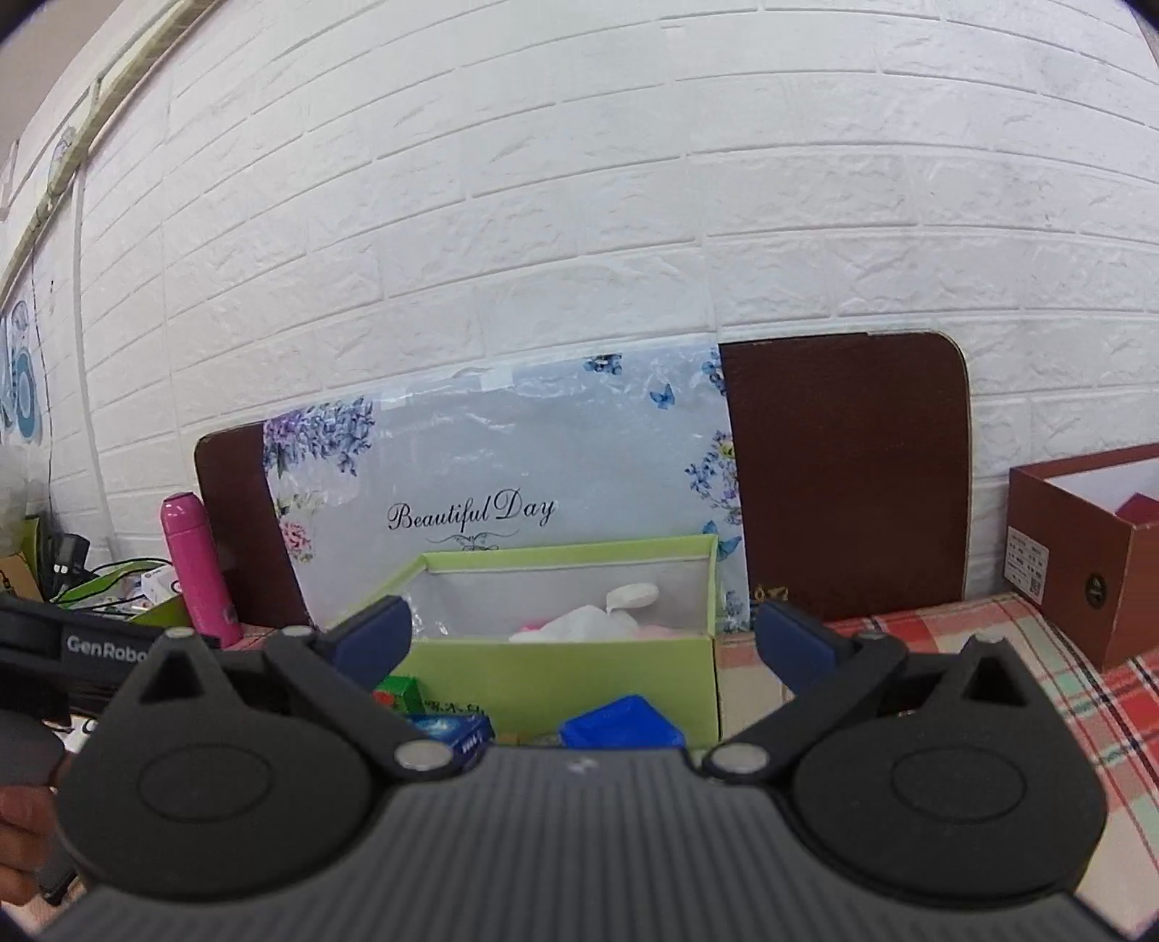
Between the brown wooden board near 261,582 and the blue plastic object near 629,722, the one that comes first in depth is the blue plastic object.
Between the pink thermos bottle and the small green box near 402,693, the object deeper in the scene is the pink thermos bottle.
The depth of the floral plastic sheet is 43.4 cm.
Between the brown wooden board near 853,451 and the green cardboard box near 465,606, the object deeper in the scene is the green cardboard box.
